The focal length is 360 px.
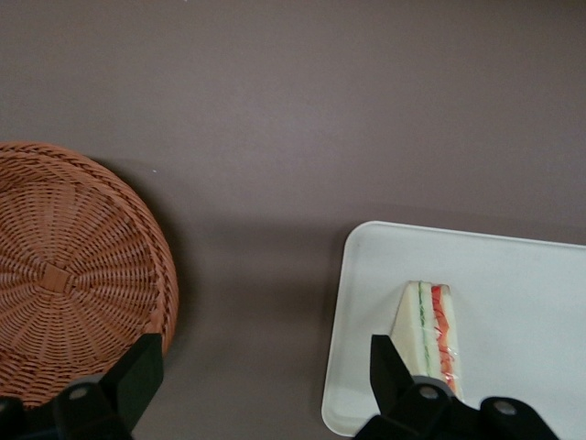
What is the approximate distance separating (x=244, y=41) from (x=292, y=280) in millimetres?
267

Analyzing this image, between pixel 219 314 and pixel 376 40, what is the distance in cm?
35.2

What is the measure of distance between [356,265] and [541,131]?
253mm

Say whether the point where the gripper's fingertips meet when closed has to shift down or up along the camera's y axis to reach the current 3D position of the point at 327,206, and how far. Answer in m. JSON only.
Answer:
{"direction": "up", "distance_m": 0.073}

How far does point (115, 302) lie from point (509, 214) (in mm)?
458

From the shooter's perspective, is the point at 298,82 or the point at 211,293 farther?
the point at 211,293

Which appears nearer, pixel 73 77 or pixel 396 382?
pixel 396 382

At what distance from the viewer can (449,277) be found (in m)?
0.412

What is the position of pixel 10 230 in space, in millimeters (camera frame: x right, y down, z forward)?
(-314, 6, 389)

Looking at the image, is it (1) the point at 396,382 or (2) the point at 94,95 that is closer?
(1) the point at 396,382

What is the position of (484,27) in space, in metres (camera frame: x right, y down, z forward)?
(0.202, -0.210, 0.376)

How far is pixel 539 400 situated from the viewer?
0.435 m

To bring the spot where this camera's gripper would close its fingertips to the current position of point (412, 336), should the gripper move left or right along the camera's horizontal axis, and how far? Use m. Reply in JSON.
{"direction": "right", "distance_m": 0.135}

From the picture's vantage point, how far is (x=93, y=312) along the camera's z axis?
0.400 metres

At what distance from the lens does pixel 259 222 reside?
40.3cm

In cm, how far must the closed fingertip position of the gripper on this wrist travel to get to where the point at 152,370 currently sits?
5.1

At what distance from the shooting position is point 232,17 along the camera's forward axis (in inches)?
14.68

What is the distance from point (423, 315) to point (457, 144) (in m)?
0.192

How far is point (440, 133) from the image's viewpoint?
15.39 inches

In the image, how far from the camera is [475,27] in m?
0.376

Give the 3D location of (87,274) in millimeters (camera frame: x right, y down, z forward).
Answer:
(-233, 56, 395)

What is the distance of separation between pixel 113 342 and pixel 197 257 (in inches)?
5.37

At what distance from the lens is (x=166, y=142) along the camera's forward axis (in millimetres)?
389

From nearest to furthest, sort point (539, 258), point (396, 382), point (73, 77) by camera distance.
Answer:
1. point (396, 382)
2. point (73, 77)
3. point (539, 258)

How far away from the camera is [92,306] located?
15.74 inches

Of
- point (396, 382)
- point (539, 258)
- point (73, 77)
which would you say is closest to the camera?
point (396, 382)

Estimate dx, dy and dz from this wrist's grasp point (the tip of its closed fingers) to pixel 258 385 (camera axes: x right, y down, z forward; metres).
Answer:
(-0.033, 0.143, 0.266)
